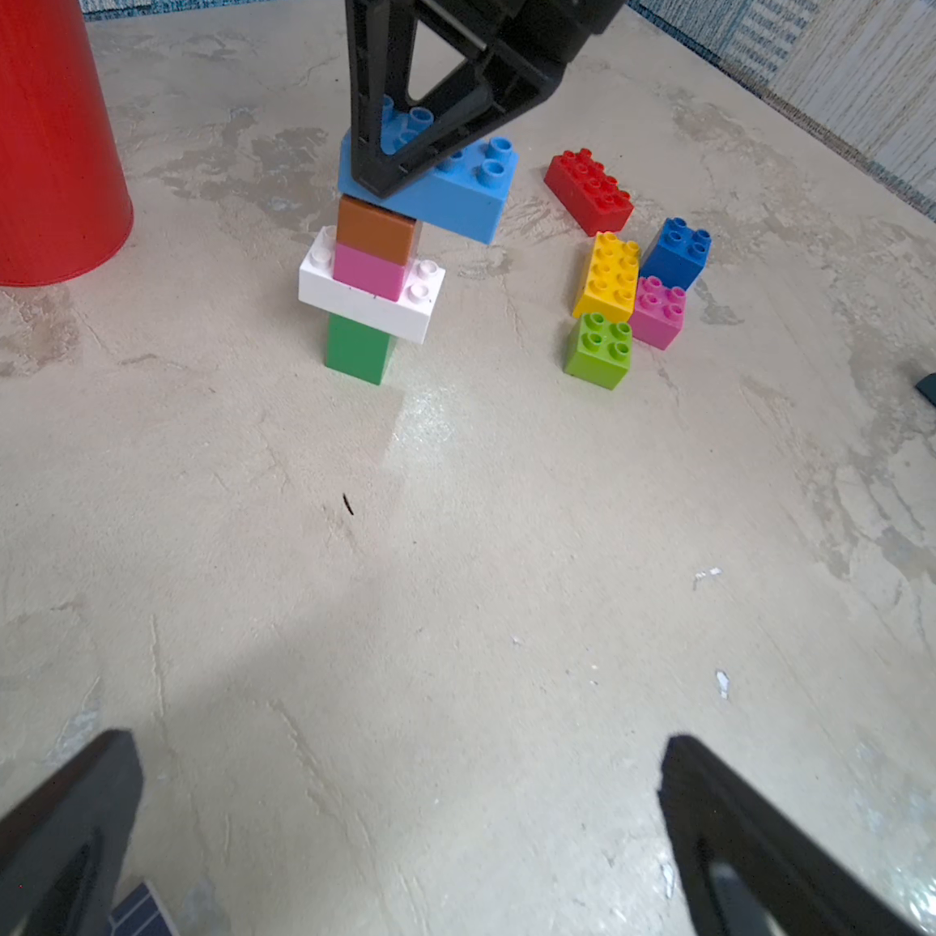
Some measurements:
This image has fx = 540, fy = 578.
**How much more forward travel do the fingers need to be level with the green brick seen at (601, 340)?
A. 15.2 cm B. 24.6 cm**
B

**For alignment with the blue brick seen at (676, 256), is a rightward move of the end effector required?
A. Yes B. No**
A

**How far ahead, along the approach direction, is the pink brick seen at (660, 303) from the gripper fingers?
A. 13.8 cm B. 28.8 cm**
B

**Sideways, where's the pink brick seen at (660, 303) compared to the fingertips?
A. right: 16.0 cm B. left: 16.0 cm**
A

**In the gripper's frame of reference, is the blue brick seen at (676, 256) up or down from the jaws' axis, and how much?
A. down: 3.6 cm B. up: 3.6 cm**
B

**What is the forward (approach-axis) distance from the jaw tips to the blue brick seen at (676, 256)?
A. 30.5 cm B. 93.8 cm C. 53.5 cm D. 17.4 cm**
A

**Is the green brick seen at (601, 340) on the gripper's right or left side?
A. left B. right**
B

